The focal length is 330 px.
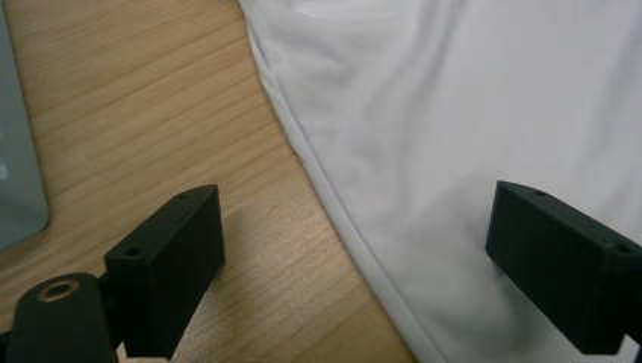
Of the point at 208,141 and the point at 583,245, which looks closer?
the point at 583,245

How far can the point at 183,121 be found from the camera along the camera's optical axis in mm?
124

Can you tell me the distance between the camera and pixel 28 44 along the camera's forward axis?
0.14 metres

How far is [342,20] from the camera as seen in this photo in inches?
5.59

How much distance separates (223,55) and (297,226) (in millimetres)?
80

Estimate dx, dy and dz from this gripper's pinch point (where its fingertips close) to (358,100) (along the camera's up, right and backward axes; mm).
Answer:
(39, 5, -13)

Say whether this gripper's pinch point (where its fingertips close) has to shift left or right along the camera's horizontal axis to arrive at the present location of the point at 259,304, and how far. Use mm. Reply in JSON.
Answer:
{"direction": "left", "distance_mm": 28}

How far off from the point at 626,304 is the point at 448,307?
44 millimetres

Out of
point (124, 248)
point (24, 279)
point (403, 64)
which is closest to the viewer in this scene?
point (124, 248)

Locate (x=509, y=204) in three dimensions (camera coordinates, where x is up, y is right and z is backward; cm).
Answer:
(-0.6, 4.8, -8.3)

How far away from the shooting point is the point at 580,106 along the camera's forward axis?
12.9 centimetres

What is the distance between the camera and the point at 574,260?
0.07 meters

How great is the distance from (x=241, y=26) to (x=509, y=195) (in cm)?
12.4

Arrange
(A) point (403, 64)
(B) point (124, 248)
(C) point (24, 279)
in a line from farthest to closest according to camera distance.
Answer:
1. (A) point (403, 64)
2. (C) point (24, 279)
3. (B) point (124, 248)

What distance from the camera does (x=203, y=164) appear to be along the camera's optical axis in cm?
11.7

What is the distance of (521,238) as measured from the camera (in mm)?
80

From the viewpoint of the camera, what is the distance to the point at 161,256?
62 millimetres

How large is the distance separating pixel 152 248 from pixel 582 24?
0.19m

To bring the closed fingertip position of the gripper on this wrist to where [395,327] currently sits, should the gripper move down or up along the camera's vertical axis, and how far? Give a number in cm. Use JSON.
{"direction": "down", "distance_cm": 3.6}

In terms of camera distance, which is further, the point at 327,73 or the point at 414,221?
the point at 327,73

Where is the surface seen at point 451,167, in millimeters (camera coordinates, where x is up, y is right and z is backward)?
(5, 47, -117)

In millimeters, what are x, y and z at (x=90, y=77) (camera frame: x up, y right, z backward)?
(42, -94, -132)

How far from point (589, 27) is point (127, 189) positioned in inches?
7.93

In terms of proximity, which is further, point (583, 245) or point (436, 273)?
point (436, 273)

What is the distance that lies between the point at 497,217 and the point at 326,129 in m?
0.06

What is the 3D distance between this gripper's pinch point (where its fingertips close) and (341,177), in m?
0.009

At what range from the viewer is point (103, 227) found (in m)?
0.11
